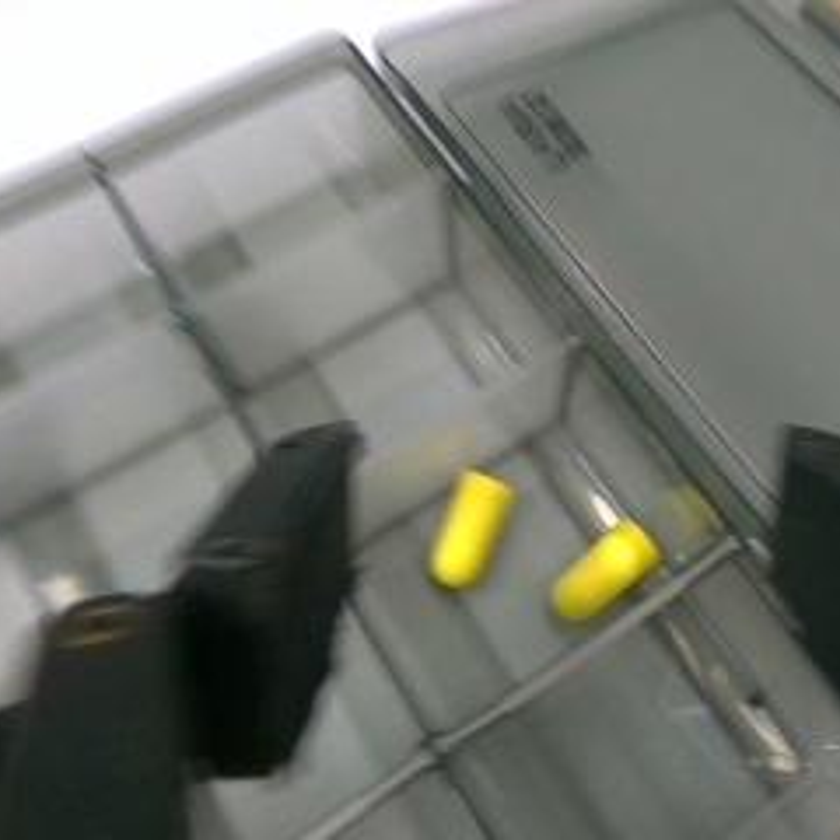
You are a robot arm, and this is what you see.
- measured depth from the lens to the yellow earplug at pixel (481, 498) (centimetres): 16.5
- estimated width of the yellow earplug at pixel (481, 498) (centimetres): 1.2
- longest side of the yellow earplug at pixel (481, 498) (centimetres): 2.5
